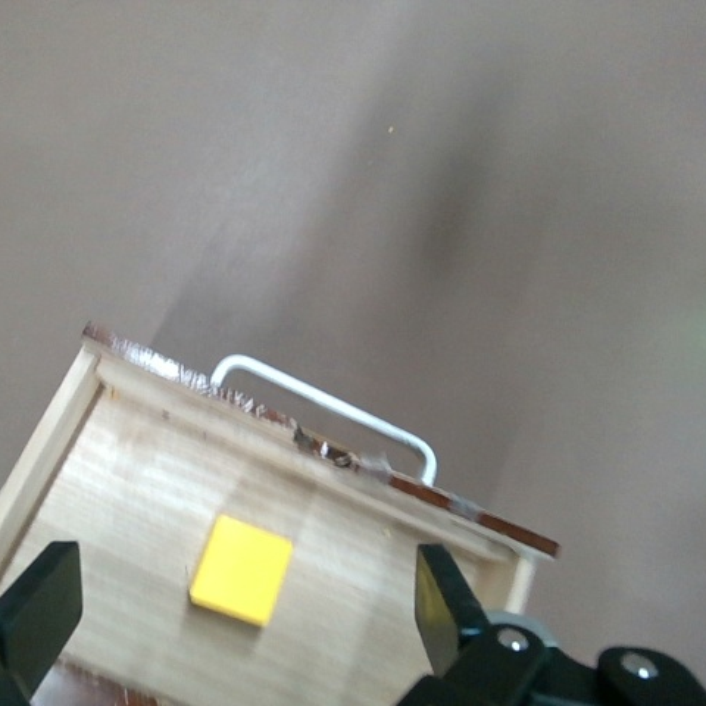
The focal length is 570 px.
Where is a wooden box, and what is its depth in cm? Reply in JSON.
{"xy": [140, 452], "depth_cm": 39.3}
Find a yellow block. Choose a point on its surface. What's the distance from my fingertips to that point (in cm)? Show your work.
Where the fingertips would meet: pixel (248, 574), depth ≈ 16.4 cm
Yellow block: pixel (241, 569), depth ≈ 33.9 cm
Ahead = object depth - fingertip depth = 33.9 - 16.4 = 17.5 cm
Right of the fingertips ≈ -1.5 cm
Down from the fingertips ≈ 6.3 cm
Total distance = √(ahead² + right² + down²) = √(17.5² + (-1.5)² + 6.3²) = 18.7 cm
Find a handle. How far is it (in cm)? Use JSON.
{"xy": [247, 364], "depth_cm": 53.4}
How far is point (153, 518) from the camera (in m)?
0.384
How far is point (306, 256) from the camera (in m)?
0.563
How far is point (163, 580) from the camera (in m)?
0.375
